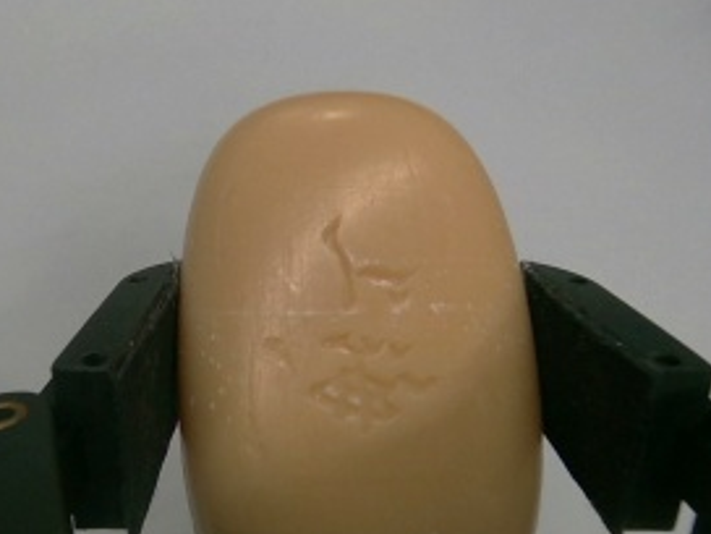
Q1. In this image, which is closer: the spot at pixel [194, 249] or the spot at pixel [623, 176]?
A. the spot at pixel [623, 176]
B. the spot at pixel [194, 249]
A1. B.

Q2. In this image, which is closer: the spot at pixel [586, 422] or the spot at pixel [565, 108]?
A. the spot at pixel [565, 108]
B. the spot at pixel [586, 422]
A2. B.

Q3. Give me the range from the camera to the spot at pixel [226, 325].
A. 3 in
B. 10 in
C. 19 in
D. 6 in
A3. A.

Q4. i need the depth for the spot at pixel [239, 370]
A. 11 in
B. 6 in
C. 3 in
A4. C.

